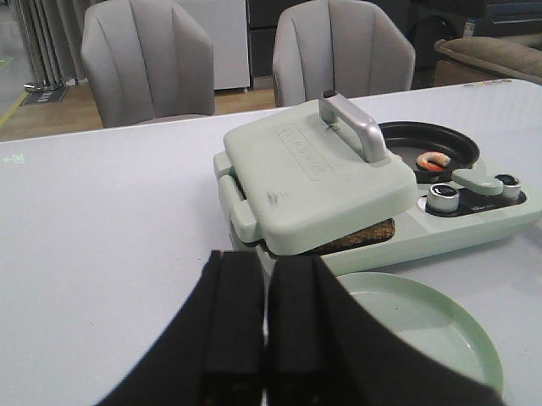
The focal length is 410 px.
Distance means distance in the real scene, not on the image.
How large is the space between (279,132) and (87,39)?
121.5cm

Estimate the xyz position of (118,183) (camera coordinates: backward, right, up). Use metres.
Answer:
(-0.676, -0.248, 0.000)

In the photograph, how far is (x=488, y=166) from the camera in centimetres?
56.3

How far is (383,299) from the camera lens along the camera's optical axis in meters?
0.432

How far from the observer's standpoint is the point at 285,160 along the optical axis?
486mm

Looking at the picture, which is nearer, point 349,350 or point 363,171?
point 349,350

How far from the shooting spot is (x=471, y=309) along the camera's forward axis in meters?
0.426

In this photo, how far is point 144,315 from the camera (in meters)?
0.434

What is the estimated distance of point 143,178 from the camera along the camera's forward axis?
2.255 feet

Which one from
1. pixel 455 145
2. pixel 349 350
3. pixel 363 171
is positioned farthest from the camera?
pixel 455 145

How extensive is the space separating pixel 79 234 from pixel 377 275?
15.31 inches

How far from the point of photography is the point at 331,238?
1.333 feet

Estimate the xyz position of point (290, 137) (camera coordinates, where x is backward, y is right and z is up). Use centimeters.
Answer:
(-52.5, 2.3, 5.9)

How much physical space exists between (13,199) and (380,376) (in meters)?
0.713

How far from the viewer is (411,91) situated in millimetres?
1019

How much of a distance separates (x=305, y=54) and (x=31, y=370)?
1.213 metres

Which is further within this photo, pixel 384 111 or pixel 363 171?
pixel 384 111

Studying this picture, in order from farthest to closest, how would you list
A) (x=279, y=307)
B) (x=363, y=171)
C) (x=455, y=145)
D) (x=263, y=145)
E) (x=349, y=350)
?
(x=455, y=145), (x=263, y=145), (x=363, y=171), (x=279, y=307), (x=349, y=350)

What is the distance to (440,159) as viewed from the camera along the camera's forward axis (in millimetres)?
573

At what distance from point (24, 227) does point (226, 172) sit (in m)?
0.298

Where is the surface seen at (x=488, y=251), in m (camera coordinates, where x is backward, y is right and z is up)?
(-0.501, 0.259, -0.081)

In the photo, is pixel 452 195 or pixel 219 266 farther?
pixel 452 195

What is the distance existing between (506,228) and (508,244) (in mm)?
52
